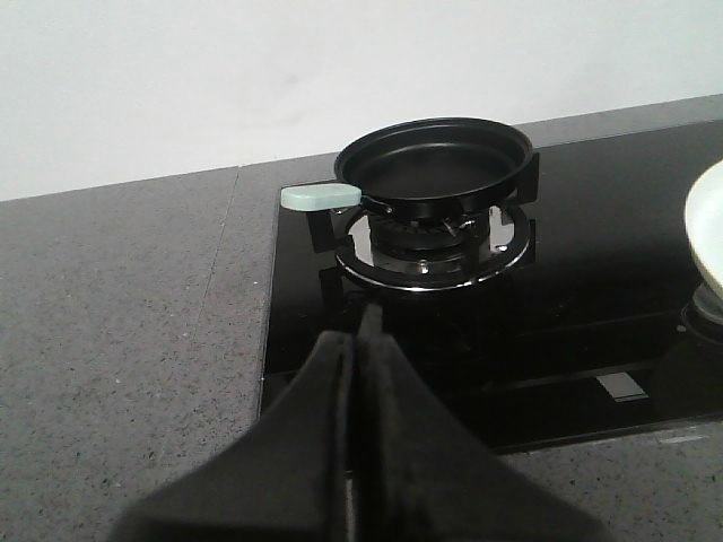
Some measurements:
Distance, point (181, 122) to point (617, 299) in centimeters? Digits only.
56.0

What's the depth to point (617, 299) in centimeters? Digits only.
41.2

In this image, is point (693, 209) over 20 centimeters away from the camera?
yes

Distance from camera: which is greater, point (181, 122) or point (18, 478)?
point (181, 122)

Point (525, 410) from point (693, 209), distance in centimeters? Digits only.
16.3

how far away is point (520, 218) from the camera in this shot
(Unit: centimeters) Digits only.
51.0

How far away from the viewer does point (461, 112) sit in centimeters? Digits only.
74.8

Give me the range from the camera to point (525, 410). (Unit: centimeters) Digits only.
33.5

